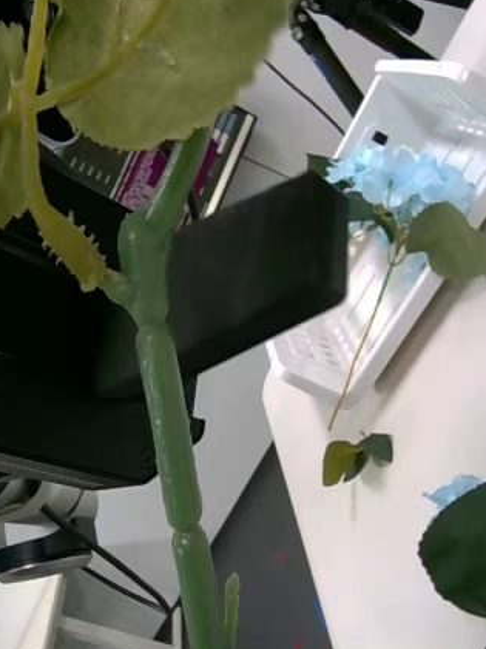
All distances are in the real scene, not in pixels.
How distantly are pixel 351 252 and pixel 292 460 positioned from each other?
31.9cm

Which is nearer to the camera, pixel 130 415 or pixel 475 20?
pixel 130 415

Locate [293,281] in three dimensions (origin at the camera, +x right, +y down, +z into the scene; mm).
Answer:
(9, -8, 111)

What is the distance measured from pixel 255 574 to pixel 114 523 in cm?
82.0

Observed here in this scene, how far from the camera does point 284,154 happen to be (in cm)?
235.9

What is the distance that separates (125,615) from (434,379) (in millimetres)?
3142

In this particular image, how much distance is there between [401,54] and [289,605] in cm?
184.8

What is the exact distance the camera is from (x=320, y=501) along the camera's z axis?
0.745 m

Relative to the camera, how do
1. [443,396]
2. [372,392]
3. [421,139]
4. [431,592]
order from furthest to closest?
[421,139]
[372,392]
[443,396]
[431,592]

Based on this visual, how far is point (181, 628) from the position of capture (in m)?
3.074

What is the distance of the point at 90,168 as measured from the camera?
6.939 feet

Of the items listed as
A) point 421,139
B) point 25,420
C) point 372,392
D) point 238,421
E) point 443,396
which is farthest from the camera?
point 238,421

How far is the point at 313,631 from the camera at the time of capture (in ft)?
6.535

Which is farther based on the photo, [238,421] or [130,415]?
[238,421]

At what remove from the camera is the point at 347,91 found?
3.875ft

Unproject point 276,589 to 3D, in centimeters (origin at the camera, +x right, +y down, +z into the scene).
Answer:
(13.6, 105.3, 233.5)

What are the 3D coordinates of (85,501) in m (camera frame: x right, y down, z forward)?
(-0.117, 0.132, 0.438)

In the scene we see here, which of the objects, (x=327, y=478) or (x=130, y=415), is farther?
(x=327, y=478)

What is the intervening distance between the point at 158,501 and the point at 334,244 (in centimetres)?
303.0

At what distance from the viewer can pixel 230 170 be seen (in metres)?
2.230

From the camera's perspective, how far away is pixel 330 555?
2.205ft

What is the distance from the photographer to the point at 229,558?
2890 mm

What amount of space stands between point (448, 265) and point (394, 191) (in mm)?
93
